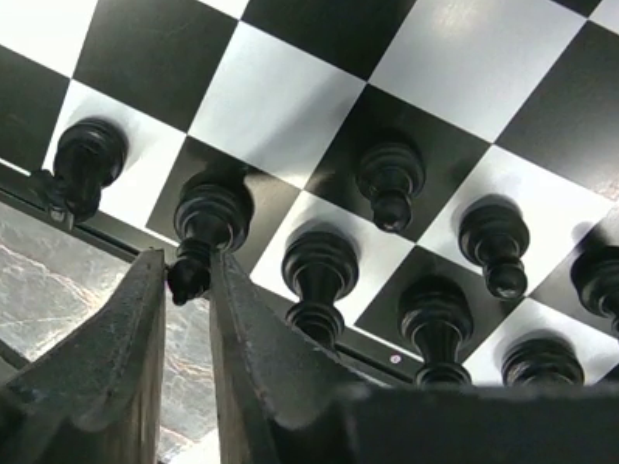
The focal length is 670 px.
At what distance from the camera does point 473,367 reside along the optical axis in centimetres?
19.6

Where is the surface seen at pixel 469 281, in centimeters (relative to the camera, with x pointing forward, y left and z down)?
(18.0, -3.9, 1.2)

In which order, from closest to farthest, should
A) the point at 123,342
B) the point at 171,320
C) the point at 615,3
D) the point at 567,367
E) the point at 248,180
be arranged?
the point at 123,342 → the point at 615,3 → the point at 248,180 → the point at 567,367 → the point at 171,320

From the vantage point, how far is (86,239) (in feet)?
0.595

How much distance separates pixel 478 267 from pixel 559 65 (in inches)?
2.11

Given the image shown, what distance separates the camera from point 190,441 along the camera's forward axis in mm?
251

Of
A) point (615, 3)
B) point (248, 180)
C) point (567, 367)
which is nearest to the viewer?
point (615, 3)

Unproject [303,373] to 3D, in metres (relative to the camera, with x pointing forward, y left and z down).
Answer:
(0.083, 0.001, 0.017)

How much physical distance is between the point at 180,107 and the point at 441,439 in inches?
5.31

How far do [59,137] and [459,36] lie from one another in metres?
0.099

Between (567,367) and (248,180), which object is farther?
(567,367)

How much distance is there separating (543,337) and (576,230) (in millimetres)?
34

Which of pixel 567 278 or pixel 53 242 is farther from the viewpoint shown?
pixel 53 242

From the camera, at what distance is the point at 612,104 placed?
0.152 meters

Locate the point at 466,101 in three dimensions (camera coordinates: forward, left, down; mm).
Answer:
(153, -34, -29)

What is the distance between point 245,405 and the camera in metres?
0.072

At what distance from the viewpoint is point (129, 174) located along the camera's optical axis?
0.556ft

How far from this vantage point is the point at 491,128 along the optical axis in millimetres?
156

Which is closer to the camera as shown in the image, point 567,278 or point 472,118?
point 472,118

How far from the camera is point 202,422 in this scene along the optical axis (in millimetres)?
245

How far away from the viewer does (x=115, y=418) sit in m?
0.062

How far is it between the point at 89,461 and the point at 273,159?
4.82 inches

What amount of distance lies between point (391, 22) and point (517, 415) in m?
0.121
